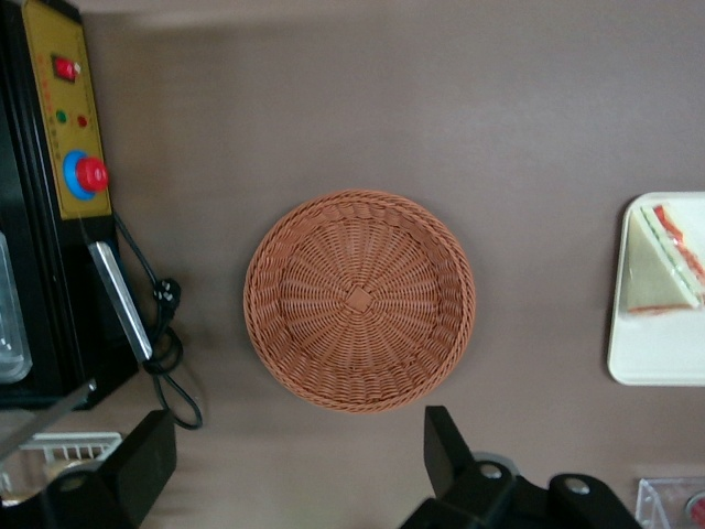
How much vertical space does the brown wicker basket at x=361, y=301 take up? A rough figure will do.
The brown wicker basket at x=361, y=301 rises 6 centimeters from the table.
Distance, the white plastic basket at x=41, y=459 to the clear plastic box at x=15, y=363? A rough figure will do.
The clear plastic box at x=15, y=363 lies at a distance from the white plastic basket at x=41, y=459 of about 28 centimeters.
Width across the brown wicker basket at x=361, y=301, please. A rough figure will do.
Measured across, the brown wicker basket at x=361, y=301 comes to 29 centimeters.
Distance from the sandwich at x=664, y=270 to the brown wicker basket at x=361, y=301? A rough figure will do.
Taking depth into account, the brown wicker basket at x=361, y=301 and the sandwich at x=664, y=270 are 41 centimeters apart.
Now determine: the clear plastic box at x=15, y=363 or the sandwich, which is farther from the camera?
Checking the clear plastic box at x=15, y=363 against the sandwich, the farther from the camera turns out to be the sandwich.
